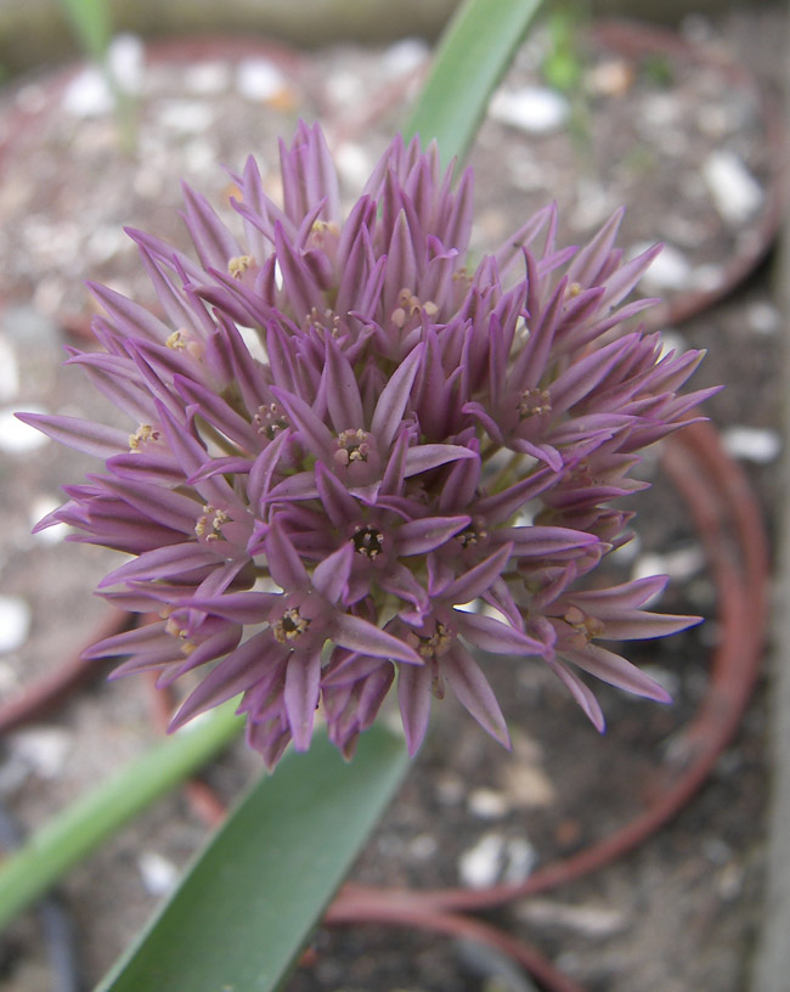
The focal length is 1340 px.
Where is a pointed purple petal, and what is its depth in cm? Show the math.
Location: (474, 692)
Edge pixels: (450, 651), (509, 748)
Span in pixels = sqrt((509 - 450)**2 + (748 - 651)**2) = 114 px
Real span ~ 1.0 cm
Distance = focal length * real span / span in pixels = 1340 * 1.0 / 114 = 11.8 cm
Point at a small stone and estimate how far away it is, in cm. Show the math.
Location: (574, 917)
Edge pixels: (518, 909), (626, 924)
Span in pixels = sqrt((626 - 518)**2 + (924 - 909)**2) = 109 px
Real span ~ 1.6 cm
Distance = focal length * real span / span in pixels = 1340 * 1.6 / 109 = 19.7 cm
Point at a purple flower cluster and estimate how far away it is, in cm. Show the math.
Location: (368, 455)
Edge pixels: (43, 523), (694, 367)
Span in pixels = sqrt((694 - 43)**2 + (523 - 367)**2) = 669 px
Real span ~ 6.1 cm
Distance = focal length * real span / span in pixels = 1340 * 6.1 / 669 = 12.2 cm
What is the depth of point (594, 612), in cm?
12.4
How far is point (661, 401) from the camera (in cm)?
12.3
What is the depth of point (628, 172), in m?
0.269
